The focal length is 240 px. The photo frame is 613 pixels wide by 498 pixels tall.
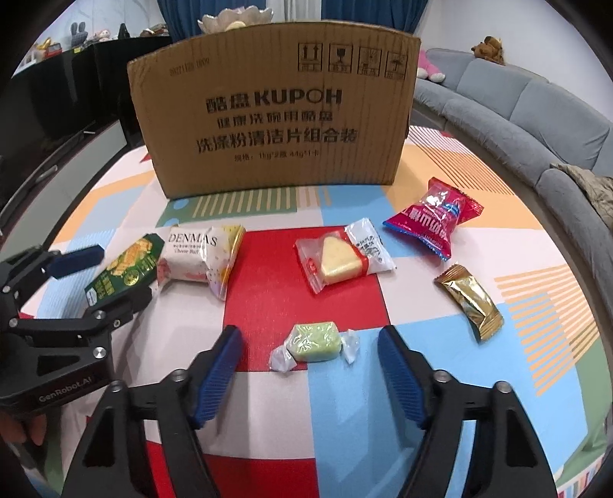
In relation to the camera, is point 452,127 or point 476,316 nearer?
point 476,316

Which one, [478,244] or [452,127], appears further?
[452,127]

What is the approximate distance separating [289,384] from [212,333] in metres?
0.053

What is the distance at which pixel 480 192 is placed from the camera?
0.229m

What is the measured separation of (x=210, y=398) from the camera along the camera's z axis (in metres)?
0.072

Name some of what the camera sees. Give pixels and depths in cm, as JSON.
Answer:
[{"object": "brown cardboard box", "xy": [274, 111], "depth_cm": 15.1}, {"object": "dark green cracker packet", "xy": [122, 268], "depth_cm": 14.0}]

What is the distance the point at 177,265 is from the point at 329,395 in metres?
0.113

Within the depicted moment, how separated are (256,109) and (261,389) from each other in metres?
0.186

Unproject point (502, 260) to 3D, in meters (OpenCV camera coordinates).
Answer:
(0.171, -0.003, 0.159)

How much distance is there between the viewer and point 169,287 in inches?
5.66

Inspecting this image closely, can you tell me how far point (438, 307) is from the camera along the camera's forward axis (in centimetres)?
13.4

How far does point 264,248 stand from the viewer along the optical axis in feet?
0.543

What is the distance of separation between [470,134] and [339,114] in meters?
1.050

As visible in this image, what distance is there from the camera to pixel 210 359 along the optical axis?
0.277 ft

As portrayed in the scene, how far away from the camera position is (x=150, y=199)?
8.53 inches

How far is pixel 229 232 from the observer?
14.3 centimetres

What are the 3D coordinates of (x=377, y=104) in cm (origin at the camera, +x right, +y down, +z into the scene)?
(5.3, -12.5, 14.9)
